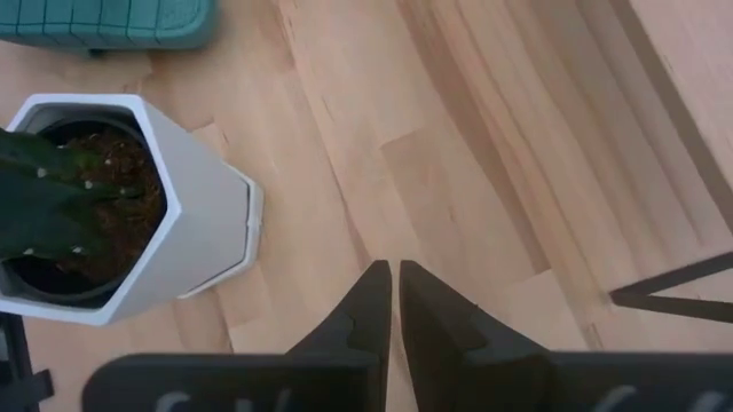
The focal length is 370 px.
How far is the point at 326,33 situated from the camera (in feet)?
1.173

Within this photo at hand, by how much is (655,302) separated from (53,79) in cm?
57.6

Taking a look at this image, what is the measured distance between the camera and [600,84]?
12.45 inches

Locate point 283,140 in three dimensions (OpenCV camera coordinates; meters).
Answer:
(-0.075, -0.064, 0.347)

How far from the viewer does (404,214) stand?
0.322 meters

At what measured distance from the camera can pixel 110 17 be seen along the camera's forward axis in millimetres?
334

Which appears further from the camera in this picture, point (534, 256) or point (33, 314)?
point (534, 256)

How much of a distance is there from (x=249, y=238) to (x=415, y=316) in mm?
254

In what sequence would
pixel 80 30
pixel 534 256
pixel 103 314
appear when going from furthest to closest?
pixel 80 30 > pixel 534 256 > pixel 103 314

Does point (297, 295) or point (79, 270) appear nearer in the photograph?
point (79, 270)

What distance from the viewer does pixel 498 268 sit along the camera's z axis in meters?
0.305

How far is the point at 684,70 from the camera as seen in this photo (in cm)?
30.9

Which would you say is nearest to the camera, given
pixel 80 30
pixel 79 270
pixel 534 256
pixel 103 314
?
pixel 103 314

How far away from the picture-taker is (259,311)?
1.068 feet

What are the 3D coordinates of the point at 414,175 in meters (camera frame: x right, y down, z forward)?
(0.045, -0.029, 0.326)

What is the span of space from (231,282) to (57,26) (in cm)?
28.1

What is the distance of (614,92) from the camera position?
0.314 m

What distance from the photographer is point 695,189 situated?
29.4 centimetres

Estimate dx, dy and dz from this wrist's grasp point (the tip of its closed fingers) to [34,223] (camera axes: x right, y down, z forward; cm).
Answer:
(-16.5, -1.1, 6.3)

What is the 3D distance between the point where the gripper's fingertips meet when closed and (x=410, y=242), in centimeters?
21.1

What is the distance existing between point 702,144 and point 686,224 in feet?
0.223

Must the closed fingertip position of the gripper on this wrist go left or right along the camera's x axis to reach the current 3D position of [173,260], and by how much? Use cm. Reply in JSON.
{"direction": "left", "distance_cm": 12.4}

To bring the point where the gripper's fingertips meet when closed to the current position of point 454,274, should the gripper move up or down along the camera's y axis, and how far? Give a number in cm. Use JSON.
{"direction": "down", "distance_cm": 3.6}

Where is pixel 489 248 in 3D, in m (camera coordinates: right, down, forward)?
(0.105, 0.033, 0.309)

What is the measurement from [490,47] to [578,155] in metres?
0.123

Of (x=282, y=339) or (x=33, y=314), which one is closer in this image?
(x=33, y=314)

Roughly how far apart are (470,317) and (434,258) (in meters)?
0.247
